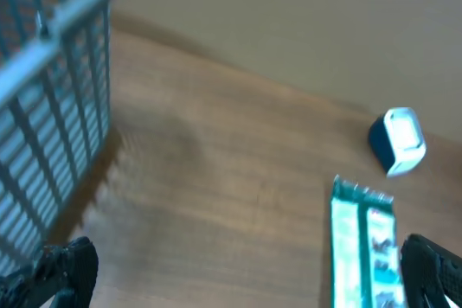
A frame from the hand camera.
Prompt: Move the end effector until it points at the packet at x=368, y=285 — how far in each direction, sideways and vertical?
Response: 18.1 cm to the right; 31.7 cm down

Prompt: If the end effector travels 10 cm straight along where it's pointed, does it stop short of the packet? Write 1 for yes and 0 for no.
Response: 1

